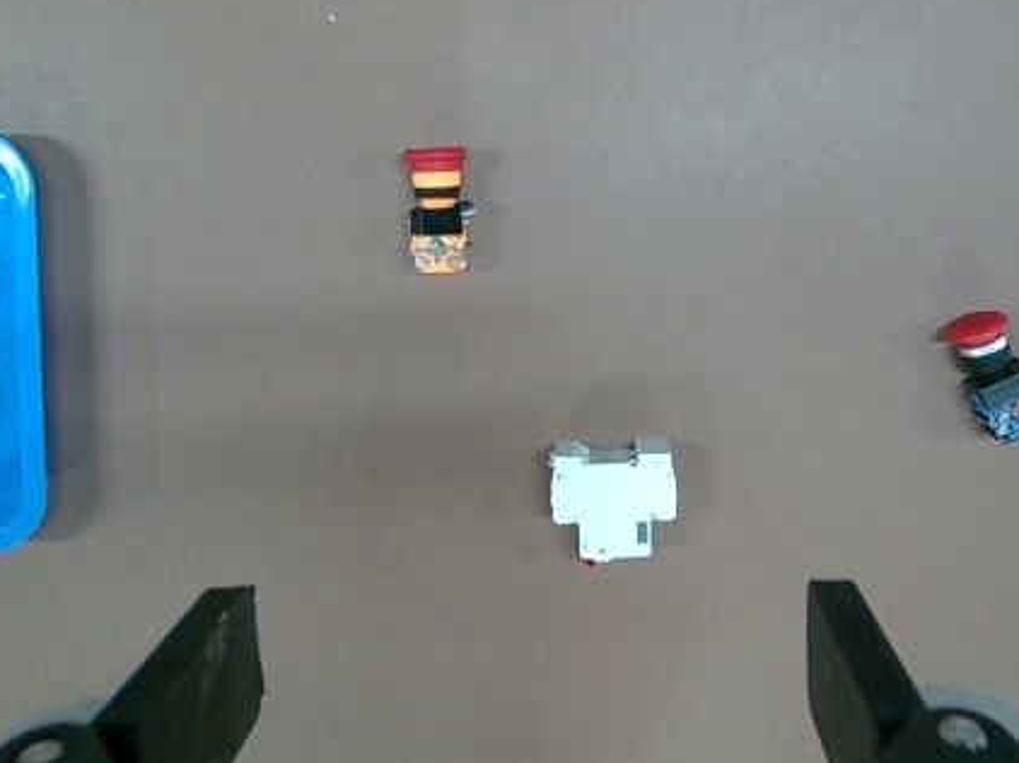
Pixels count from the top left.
Input: Is it left or right that the red push button at (988, 375) needs to move in order to be horizontally centred in the image?
Output: left
Input: Does the white breaker at (614, 501) have a width larger than 10 cm?
Output: no
Input: The red push button at (988, 375) is the goal: which vertical direction on screen gets the orange-red button at (438, 208) there?
Output: down
Input: The red push button at (988, 375) is the destination. Which way should the orange-red button at (438, 208) be pushed: left or right?
Output: right
Input: When the white breaker at (614, 501) is moved to the orange-red button at (438, 208), does it go right or left in the photo?
Output: left
Input: quick one: in the image, would the orange-red button at (438, 208) go down or up to get to the white breaker at (614, 501)?
Output: down
